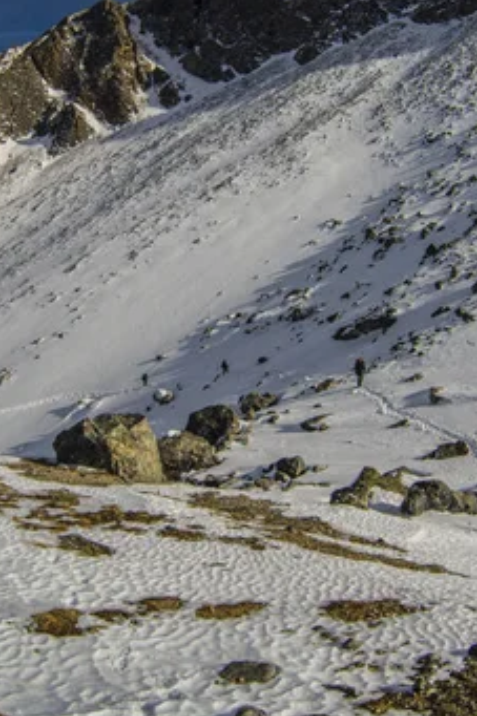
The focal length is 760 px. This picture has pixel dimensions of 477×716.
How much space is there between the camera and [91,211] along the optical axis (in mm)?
66706

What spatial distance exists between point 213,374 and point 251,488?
1307 cm

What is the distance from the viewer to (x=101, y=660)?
11.3 m

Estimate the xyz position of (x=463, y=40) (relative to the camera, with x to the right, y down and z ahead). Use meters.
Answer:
(21.58, -30.35, 69.82)

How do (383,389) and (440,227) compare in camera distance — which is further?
(440,227)

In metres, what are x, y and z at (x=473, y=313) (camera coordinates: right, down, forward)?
(11.07, -2.17, 36.07)

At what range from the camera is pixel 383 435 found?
1197 inches

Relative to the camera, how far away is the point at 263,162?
2390 inches

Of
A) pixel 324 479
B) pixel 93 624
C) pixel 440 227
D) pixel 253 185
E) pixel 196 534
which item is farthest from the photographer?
pixel 253 185

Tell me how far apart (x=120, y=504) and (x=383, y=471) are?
1007cm

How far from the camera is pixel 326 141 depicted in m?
60.8

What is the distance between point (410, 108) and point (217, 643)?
188 feet

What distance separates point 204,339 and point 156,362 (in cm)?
301

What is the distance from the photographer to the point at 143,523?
2056 cm

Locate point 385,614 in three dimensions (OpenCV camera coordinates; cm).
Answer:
(254, 439, 1399)

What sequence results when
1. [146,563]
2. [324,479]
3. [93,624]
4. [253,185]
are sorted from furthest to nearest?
[253,185] → [324,479] → [146,563] → [93,624]

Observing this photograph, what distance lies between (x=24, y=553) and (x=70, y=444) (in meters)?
13.5

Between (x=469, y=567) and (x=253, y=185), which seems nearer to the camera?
(x=469, y=567)

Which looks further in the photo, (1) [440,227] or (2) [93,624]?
(1) [440,227]

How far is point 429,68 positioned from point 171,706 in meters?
67.5

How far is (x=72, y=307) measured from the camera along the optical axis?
49.9 meters

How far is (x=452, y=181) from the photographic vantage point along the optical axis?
49144 millimetres

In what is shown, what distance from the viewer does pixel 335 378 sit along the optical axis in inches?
1409
